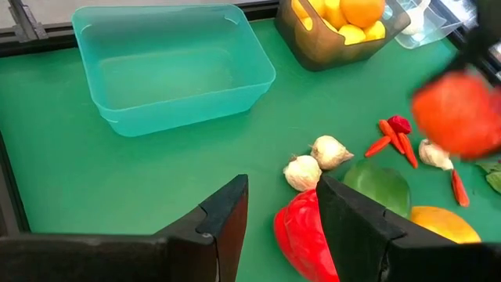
Q1. Report fingertip-to-yellow lemon at 374,31 range.
A1. approx. 16.6 inches

Q2. Find the gripper displacement, left-right and up-down in the camera view, that aligns it with the red pepper at 300,235.
A2. right: 1.2 inches and down: 3.8 inches

Q3. Please estimate the fingertips' distance from the green pepper at 376,181.
A3. approx. 7.8 inches

Q4. Seen from my wrist camera, is the orange at 362,11 above or below my line, and how far?
A4. up: 4.5 inches

Q5. Left or right: which way must the jaws travel to line up with the orange at 362,11?
A5. right

Q6. Find the depth of the orange at 362,11.
A6. approx. 15.5 inches

